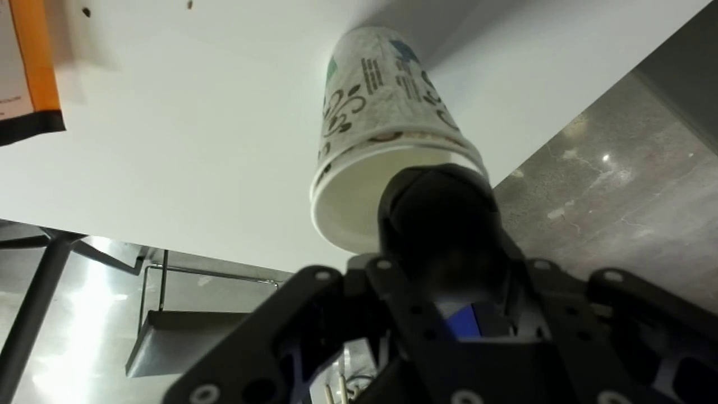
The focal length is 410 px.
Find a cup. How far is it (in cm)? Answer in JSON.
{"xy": [390, 129], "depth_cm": 17.4}
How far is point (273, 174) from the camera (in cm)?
34.6
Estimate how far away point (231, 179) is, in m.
0.346
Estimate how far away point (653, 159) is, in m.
1.543
